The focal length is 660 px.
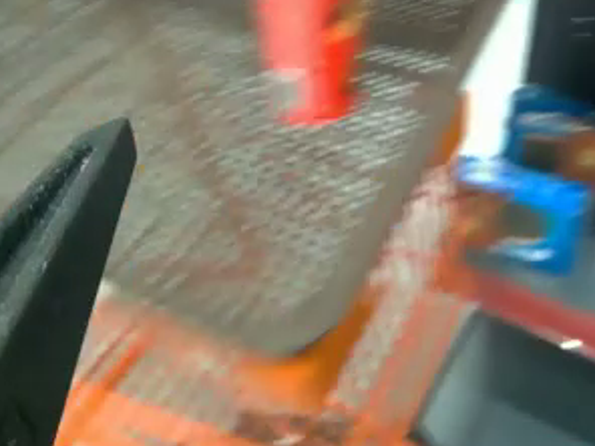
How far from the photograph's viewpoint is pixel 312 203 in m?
0.42

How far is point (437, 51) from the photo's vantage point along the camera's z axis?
19.88 inches

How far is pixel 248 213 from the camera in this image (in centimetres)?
42.6

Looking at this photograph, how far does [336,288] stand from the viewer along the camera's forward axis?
286 millimetres

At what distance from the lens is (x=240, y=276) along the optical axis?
396 millimetres

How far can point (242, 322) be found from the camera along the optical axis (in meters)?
0.29

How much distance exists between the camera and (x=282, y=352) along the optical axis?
0.28 m

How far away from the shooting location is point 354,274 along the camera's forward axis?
28.8cm
